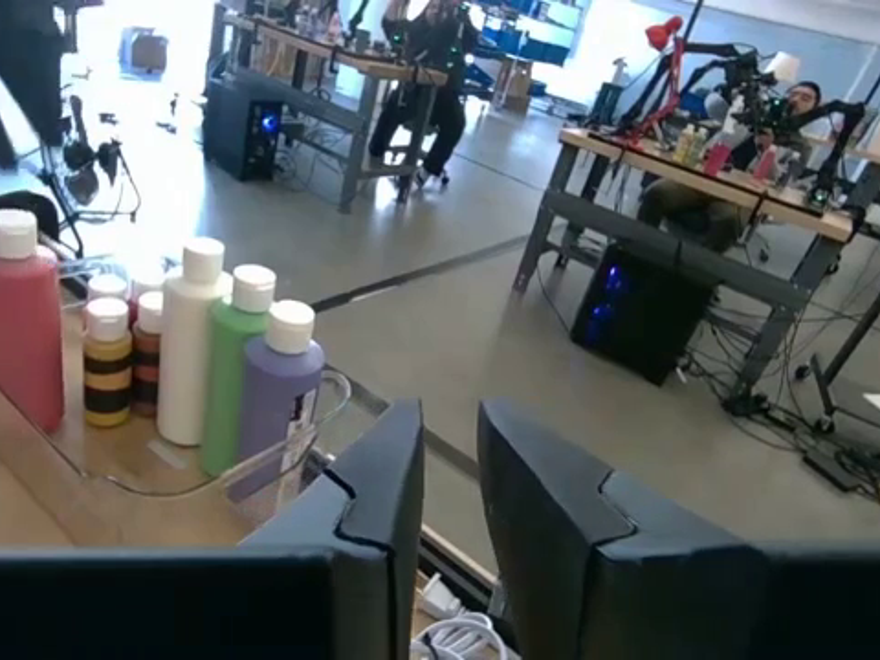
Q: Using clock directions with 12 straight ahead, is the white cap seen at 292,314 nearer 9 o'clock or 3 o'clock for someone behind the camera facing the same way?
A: 9 o'clock
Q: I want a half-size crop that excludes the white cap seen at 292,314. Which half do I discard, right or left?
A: left
